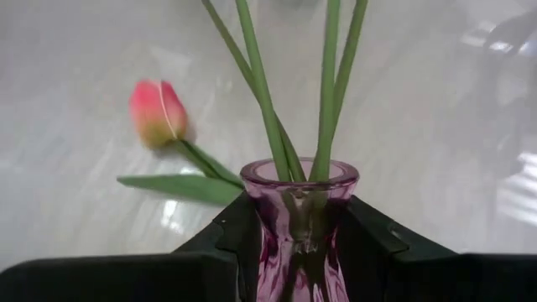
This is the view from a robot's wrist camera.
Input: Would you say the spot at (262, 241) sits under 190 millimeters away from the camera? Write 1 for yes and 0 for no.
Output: 1
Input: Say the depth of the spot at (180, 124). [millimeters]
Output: The camera is 196 millimeters from the spot at (180, 124).
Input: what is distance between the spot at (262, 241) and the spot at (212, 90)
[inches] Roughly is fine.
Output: That's roughly 7 inches.
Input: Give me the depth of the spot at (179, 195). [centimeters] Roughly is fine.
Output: The camera is 20 centimeters from the spot at (179, 195).
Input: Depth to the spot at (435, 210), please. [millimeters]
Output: The camera is 224 millimeters from the spot at (435, 210).
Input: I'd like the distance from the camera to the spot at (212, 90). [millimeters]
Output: It's 229 millimeters away.
